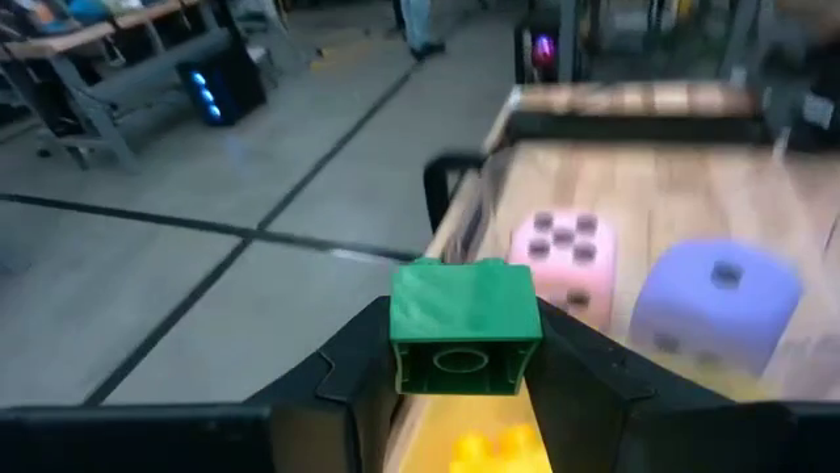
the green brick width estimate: 31 mm.
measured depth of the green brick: 88 mm.
